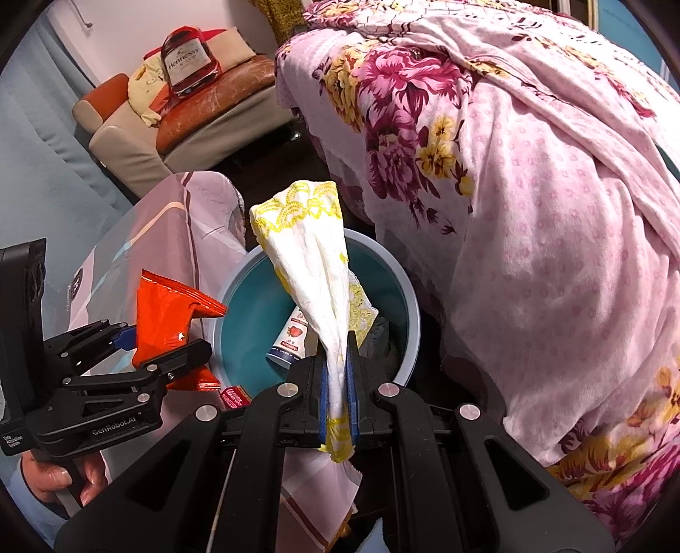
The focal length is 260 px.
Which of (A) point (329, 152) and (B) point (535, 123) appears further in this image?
(A) point (329, 152)

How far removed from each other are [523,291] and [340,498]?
1.027 feet

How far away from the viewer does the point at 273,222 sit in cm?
11.9

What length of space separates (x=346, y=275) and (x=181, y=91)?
1420 millimetres

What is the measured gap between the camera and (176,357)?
136 millimetres

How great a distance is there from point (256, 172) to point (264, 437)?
1310 millimetres

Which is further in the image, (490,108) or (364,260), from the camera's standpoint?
(364,260)

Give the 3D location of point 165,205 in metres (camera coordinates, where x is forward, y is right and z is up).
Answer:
(0.353, -0.280, 0.114)

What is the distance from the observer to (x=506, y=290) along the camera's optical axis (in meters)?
0.147

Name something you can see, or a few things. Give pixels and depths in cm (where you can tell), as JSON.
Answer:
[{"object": "yellow-patterned napkin", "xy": [322, 272], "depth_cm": 11.7}, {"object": "small red packet", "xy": [235, 395]}, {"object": "strawberry cup", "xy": [291, 335], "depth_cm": 36.2}]

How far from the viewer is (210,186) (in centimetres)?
49.6

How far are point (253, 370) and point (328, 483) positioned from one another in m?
0.181

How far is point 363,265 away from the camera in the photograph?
1.004 feet

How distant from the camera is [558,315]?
11.5cm

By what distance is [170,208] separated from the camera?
344mm

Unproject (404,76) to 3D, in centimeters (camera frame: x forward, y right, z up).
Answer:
(20.2, 7.0, 20.1)

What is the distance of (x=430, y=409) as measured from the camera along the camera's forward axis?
2.79 inches

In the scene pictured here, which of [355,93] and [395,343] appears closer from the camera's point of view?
[355,93]
